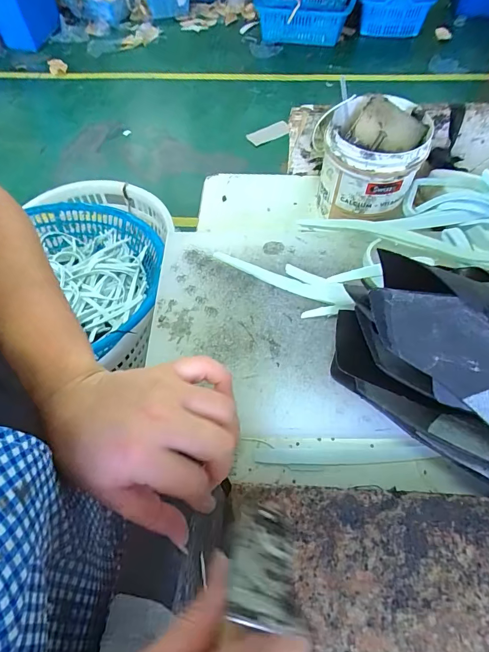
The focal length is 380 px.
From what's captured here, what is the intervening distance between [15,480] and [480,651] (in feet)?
0.87

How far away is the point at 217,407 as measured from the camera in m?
0.23

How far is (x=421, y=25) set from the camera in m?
2.11

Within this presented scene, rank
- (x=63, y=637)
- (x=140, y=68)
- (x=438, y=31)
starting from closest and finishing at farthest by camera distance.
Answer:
(x=63, y=637)
(x=438, y=31)
(x=140, y=68)

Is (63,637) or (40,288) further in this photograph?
(40,288)

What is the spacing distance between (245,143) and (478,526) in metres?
1.73

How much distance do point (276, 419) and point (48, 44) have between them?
2.72 m

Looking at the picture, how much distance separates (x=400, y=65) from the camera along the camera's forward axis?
193.9cm

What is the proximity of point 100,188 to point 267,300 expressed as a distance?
0.97 meters

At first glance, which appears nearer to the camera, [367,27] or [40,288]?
[40,288]

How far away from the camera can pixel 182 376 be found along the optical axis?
0.24 metres

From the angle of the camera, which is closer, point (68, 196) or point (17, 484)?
point (17, 484)

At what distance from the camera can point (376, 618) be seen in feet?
0.73

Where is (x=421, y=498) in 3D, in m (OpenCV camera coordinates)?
(0.119, 0.116, 0.254)

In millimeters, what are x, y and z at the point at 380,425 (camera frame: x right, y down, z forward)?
(100, 73, 277)

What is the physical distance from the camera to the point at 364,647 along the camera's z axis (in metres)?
0.21

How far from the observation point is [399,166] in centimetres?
33.1

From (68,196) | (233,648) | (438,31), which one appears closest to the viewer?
(233,648)

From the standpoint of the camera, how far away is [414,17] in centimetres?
202.8

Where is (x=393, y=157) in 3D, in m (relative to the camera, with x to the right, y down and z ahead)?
(0.129, -0.145, 0.325)

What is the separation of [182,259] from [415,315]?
23.6 centimetres

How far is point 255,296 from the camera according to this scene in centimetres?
33.5

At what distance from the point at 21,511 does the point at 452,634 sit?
24.3 cm
